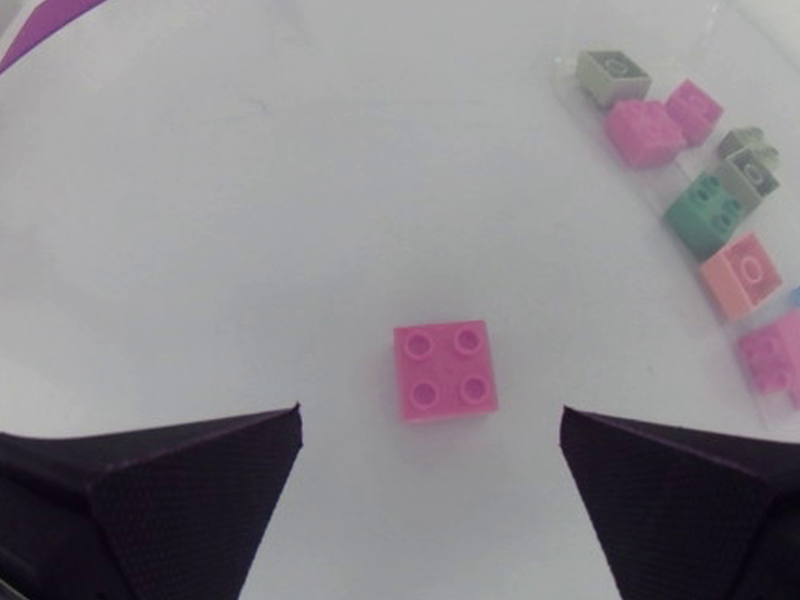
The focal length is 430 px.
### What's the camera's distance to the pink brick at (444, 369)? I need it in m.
The depth is 0.137 metres.

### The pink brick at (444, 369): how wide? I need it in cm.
Around 3.1 centimetres across.

